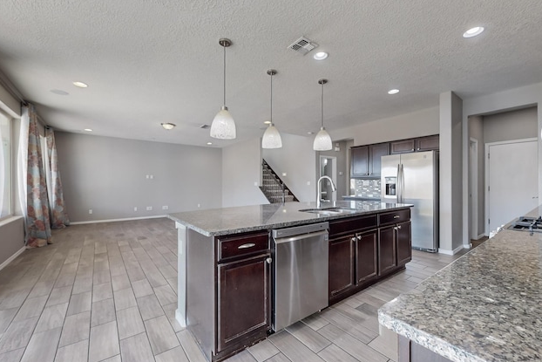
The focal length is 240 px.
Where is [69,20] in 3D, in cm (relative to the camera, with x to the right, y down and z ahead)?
(-176, -140, 212)

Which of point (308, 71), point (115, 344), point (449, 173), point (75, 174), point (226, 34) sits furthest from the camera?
point (75, 174)

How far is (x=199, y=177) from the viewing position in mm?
8948

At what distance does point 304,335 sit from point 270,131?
84.4 inches

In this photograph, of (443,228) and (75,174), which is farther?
(75,174)

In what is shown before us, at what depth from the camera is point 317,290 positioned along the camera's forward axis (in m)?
2.11

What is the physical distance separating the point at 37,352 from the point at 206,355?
48.4 inches

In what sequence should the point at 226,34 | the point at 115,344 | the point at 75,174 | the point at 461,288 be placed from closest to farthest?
the point at 461,288 → the point at 115,344 → the point at 226,34 → the point at 75,174

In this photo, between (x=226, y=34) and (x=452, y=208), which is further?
(x=452, y=208)

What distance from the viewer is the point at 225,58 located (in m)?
2.75

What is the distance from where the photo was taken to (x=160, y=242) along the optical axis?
480 cm

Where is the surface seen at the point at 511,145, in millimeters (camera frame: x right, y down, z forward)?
(4595, -682, 4516)

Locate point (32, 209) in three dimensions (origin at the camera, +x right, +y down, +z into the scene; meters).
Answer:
(-4.22, 0.51, 4.29)

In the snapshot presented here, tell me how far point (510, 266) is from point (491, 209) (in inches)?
211

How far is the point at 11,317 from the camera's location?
2.16 metres

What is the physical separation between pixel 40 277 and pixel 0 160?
2.10 m

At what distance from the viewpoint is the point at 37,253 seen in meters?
4.04

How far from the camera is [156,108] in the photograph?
4559 mm

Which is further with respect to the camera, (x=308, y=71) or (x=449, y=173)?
(x=449, y=173)

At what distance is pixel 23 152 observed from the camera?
4.12 m

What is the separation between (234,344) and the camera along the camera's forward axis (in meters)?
1.69

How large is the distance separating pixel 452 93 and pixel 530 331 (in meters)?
4.37

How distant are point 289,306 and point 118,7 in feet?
9.16
